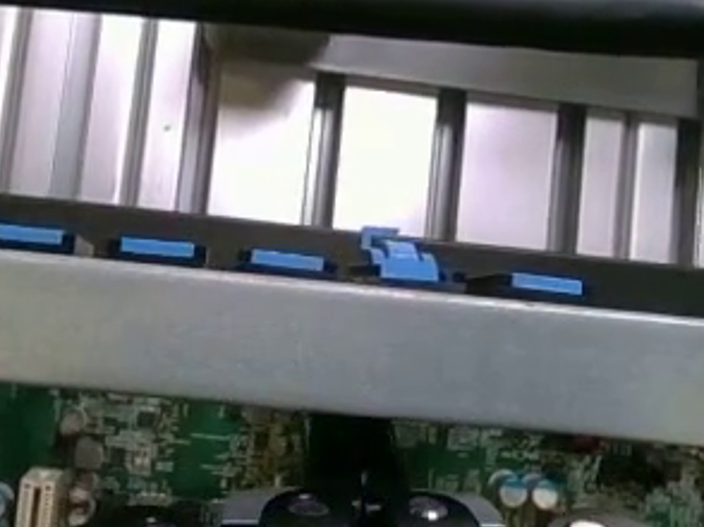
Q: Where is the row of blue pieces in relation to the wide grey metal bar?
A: The row of blue pieces is next to the upper edge of the wide grey metal bar.
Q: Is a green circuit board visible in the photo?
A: Yes, it is.
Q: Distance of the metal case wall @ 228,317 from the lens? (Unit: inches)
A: 4.8
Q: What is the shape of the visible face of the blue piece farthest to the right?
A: A narrow rectangle
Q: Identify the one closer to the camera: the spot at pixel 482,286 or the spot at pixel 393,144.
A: spot at pixel 482,286
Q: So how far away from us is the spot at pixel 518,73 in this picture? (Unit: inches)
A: 11.9
